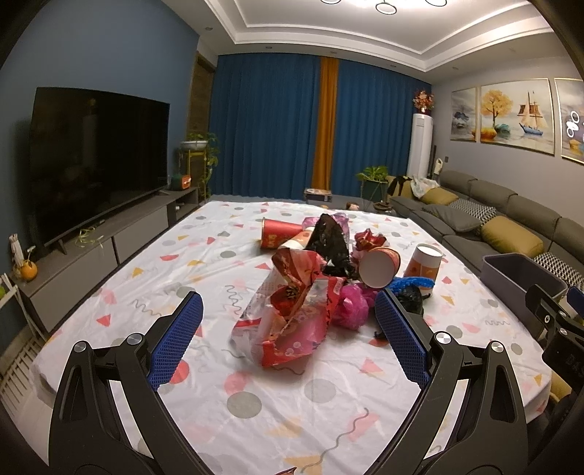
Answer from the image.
- Give me the difference in range between the pink plastic wad at <352, 304> and the table at <256, 402>, the first being farther.
A. 0.189 meters B. 0.404 meters C. 0.088 meters
- C
- Give me the difference in range between the black bag at <330, 242> and the crumpled red foil wrapper at <292, 311>, the first being farther.
A. 0.102 meters B. 0.047 meters C. 0.221 meters D. 0.022 meters
- A
- Give me the difference in range between the surface at <460, 141> and the red paper cup at <275, 232>, the first being farther.
A. 14.351 meters B. 7.200 meters C. 1.812 meters D. 3.612 meters
- C
- Give me the difference in range between the surface at <192, 156> and the surface at <149, 106>, the first being farther.
A. 0.560 meters B. 1.261 meters C. 0.840 meters
- C
